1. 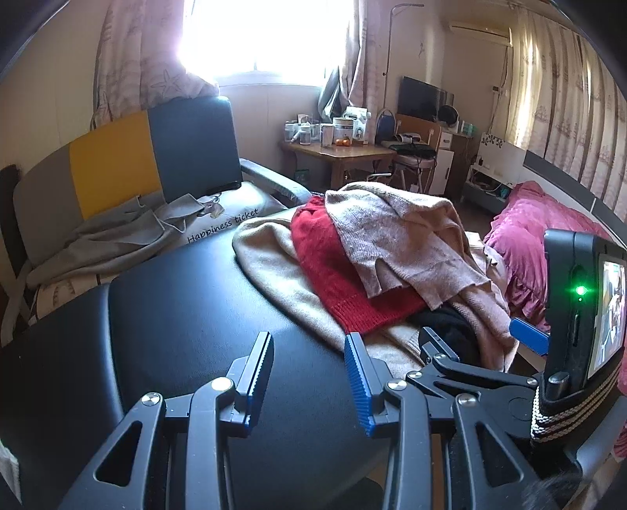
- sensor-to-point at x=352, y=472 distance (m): 0.212
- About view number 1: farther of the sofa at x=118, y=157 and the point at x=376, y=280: sofa at x=118, y=157
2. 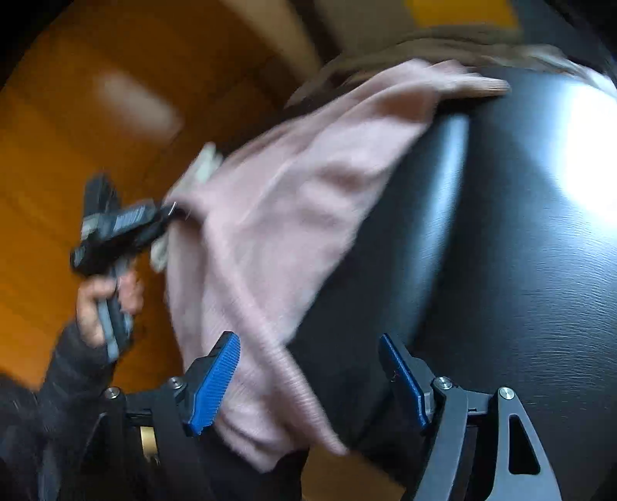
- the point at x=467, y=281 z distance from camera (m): 0.114
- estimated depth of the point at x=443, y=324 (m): 0.112
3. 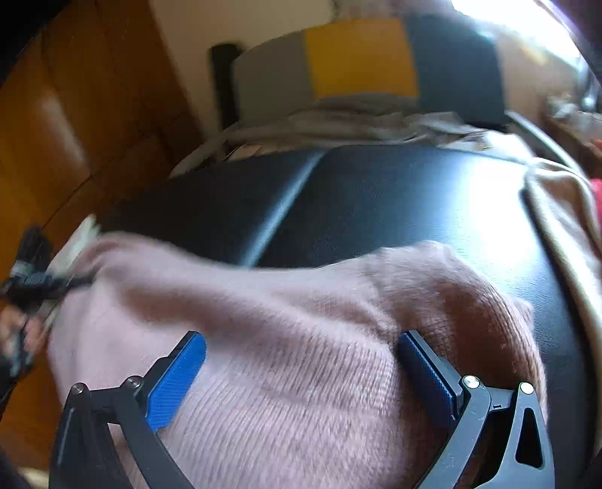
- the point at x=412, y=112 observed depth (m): 0.567
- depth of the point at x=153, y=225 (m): 0.316
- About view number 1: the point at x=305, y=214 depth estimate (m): 0.482
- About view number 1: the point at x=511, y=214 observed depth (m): 0.883
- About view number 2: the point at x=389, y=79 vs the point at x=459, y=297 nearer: point at x=459, y=297
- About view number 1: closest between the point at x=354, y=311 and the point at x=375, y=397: point at x=375, y=397
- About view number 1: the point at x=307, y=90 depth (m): 1.196
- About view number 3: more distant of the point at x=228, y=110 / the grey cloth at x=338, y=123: point at x=228, y=110
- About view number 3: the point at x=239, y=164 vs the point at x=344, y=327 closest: point at x=344, y=327
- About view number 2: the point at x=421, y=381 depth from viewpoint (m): 0.070
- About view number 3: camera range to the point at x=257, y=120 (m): 0.880
